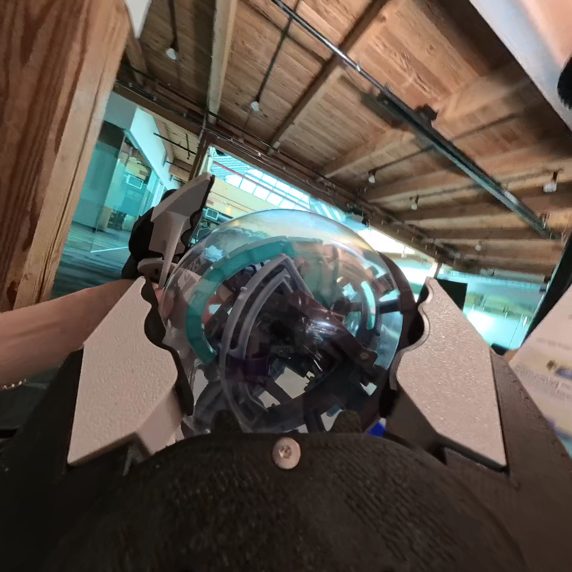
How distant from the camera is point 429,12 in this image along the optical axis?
203.5 cm

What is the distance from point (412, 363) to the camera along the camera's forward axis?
73mm

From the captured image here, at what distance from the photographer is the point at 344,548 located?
0.038m

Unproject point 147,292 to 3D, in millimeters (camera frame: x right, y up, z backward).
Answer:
(-64, -3, -111)

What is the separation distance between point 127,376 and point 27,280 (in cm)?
77.8

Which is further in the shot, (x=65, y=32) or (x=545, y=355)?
(x=65, y=32)

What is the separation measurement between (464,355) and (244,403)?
9.3 centimetres

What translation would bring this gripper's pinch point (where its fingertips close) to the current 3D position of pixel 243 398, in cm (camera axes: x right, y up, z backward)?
(-2.1, -6.9, 3.6)

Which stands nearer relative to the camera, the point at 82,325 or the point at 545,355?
the point at 82,325

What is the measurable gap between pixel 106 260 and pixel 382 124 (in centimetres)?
523.2

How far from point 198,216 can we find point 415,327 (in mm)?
141

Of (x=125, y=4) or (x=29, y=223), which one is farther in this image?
(x=125, y=4)

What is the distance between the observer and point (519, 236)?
4825 millimetres

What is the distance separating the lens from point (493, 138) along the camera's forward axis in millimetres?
3057

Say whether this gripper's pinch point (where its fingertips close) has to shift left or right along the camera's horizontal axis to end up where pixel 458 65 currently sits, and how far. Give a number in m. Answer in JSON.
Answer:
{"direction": "right", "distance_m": 1.688}

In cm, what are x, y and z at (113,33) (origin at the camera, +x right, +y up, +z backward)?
(-42.8, 62.5, -59.4)

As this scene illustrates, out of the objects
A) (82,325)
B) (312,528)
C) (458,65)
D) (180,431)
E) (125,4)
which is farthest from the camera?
(458,65)

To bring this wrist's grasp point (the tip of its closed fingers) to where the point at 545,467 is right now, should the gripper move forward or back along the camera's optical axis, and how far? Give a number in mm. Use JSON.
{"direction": "back", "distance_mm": 101}

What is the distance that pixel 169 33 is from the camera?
3283 millimetres

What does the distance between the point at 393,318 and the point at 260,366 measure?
0.073 meters

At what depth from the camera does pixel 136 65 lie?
12.661 feet

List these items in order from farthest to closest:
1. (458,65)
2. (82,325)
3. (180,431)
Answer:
(458,65)
(82,325)
(180,431)

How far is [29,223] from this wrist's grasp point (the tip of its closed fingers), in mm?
712

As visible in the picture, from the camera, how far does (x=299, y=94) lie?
3.510 m

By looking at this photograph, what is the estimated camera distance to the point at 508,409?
0.203 ft

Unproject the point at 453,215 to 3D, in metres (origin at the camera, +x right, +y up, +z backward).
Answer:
(3.466, 1.464, -4.964)
